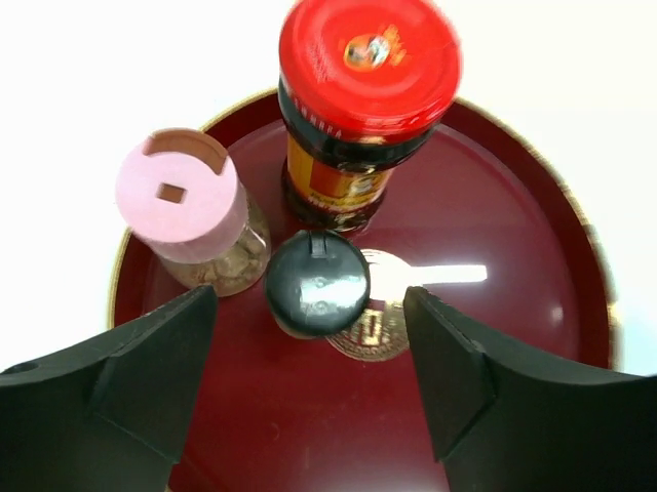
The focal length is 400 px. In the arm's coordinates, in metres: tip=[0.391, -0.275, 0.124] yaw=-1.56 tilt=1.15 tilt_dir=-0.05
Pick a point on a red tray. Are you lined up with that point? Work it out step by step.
Red tray: pixel (318, 415)
Spot straight below the gripper: (308, 296)
Gap right in the image ≈ 0.016 m
Gap up in the image ≈ -0.054 m
Image right, in the arm's axes = (cos(yaw), sin(yaw)) = (cos(-1.56), sin(-1.56)) = (0.011, -1.000)
Image up, in the arm's axes = (-sin(yaw), cos(yaw)) = (1.000, 0.011)
Move = gap right × image right + gap up × image up = 0.016 × (0.011, -1.000) + (-0.054) × (1.000, 0.011) = (-0.054, -0.017) m
New position = tip + move = (0.391, -0.275) + (-0.054, -0.017) = (0.337, -0.292) m
Length of the move = √((-0.054)² + (-0.017)²) = 0.057 m
Lined up (within 0.02 m)? 0.057 ≥ 0.02, so no
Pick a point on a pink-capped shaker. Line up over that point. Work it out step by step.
Pink-capped shaker: pixel (183, 200)
Spot straight below the gripper: (308, 296)
Gap right in the image ≈ -0.048 m
Gap up in the image ≈ 0.035 m
Image right, in the arm's axes = (cos(yaw), sin(yaw)) = (cos(-1.56), sin(-1.56)) = (0.011, -1.000)
Image up, in the arm's axes = (-sin(yaw), cos(yaw)) = (1.000, 0.011)
Move = gap right × image right + gap up × image up = -0.048 × (0.011, -1.000) + 0.035 × (1.000, 0.011) = (0.034, 0.048) m
New position = tip + move = (0.391, -0.275) + (0.034, 0.048) = (0.425, -0.227) m
Length of the move = √(0.034² + 0.048²) = 0.059 m
Already lined up (within 0.02 m)? 0.059 ≥ 0.02, so no
